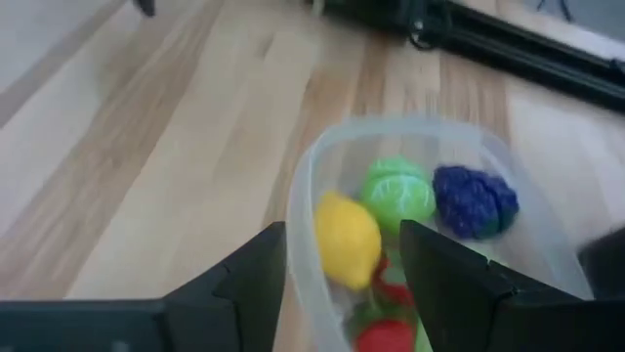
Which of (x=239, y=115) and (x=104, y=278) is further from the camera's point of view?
(x=239, y=115)

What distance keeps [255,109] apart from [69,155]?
0.13 meters

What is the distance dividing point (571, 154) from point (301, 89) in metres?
0.28

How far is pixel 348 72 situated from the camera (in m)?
0.30

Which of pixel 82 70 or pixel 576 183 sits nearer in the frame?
pixel 82 70

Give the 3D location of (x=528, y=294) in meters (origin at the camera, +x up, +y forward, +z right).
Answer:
(-0.021, 0.058, 0.039)

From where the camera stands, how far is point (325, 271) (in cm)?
17.3

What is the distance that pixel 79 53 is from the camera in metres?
0.24

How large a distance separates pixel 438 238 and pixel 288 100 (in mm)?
206

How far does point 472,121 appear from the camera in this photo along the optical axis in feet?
1.02

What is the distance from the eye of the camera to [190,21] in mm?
288

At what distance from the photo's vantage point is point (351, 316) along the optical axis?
0.18 m

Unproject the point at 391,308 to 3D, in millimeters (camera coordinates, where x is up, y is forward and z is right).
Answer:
(-70, 169, 41)

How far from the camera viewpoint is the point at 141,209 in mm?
198

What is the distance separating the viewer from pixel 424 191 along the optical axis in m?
0.19

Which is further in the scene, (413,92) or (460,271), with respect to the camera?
(413,92)

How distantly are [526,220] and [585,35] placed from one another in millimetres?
373
